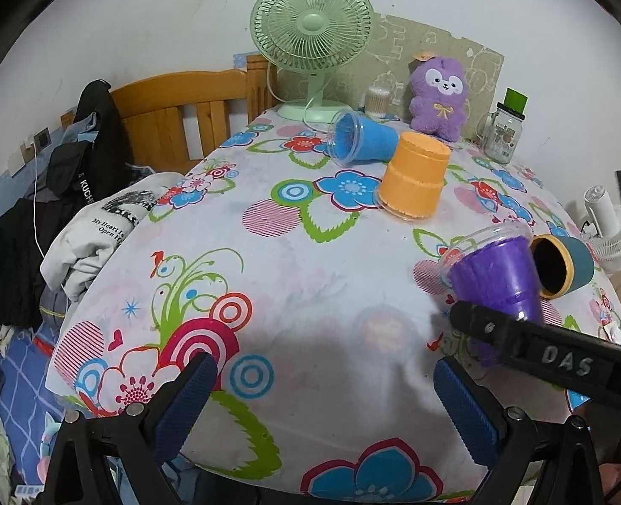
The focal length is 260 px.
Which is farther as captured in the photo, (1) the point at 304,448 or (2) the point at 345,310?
(2) the point at 345,310

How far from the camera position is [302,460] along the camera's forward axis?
0.338 feet

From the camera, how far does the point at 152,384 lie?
0.126 m

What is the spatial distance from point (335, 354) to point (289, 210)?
0.500ft

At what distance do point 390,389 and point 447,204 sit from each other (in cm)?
24.1

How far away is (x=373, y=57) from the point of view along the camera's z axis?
49.3 cm

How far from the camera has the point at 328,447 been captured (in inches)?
4.29

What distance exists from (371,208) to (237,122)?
587 mm

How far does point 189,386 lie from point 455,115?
0.639 m

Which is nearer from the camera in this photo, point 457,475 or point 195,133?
point 457,475

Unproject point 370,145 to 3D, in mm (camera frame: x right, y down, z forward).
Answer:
(75, -139, 309)

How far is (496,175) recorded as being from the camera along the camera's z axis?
39.7 centimetres

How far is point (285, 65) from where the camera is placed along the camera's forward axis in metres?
0.392

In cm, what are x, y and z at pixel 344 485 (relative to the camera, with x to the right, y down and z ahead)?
(1.6, 11.8, 9.3)

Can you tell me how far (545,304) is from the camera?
182 millimetres

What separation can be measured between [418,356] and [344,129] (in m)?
0.300

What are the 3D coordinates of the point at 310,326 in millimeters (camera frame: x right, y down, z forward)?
(0, 48, 165)

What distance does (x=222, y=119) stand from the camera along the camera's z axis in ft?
2.095

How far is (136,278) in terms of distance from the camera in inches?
7.32

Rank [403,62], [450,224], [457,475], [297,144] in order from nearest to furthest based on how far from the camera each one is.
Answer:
1. [457,475]
2. [450,224]
3. [297,144]
4. [403,62]

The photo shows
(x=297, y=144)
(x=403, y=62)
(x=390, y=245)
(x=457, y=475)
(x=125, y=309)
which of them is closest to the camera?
(x=457, y=475)

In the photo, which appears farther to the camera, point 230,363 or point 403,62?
point 403,62

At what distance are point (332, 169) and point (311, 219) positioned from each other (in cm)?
11.4
